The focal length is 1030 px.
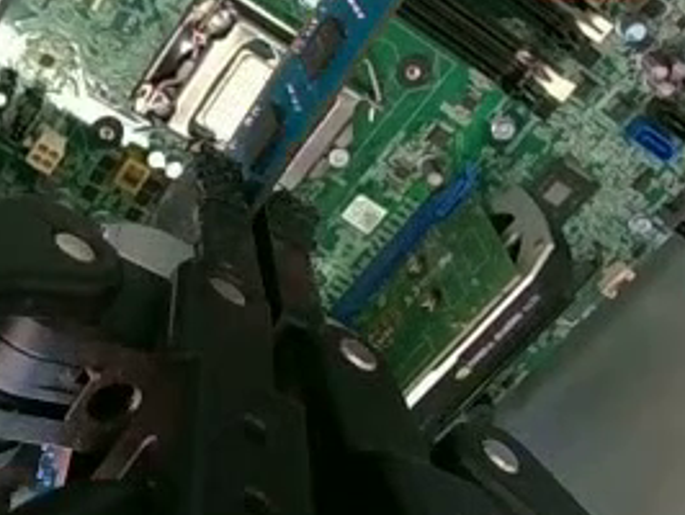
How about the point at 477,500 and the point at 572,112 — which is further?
the point at 572,112

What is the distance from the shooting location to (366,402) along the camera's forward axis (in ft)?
0.394

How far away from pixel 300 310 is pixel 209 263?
0.013 metres

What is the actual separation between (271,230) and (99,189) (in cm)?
22.1

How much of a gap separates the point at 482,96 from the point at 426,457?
0.260 metres

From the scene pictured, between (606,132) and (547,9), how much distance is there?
5.7cm

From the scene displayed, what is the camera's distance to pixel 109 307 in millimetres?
116

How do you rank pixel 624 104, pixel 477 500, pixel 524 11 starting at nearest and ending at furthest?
pixel 477 500, pixel 524 11, pixel 624 104

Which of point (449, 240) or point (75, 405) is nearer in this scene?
point (75, 405)

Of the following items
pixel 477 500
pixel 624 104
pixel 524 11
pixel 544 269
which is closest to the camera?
pixel 477 500

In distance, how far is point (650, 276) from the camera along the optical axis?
15.75 inches

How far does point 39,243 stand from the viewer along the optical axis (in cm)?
11.0

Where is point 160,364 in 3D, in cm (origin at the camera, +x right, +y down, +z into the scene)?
(-2.0, 1.2, 10.9)

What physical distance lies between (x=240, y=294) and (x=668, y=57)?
26.1 cm

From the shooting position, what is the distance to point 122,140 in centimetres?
35.1

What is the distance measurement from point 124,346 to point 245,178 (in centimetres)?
5.4

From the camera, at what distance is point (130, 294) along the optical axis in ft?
0.401

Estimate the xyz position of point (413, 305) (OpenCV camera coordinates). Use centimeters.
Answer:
(2.2, 1.6, 35.1)

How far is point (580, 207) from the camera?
0.386 metres

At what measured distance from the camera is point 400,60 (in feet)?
1.149

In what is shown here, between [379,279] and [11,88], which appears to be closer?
[11,88]

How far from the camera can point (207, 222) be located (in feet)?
0.485

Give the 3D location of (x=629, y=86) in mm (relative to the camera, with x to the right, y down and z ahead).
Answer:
(94, -57, 365)
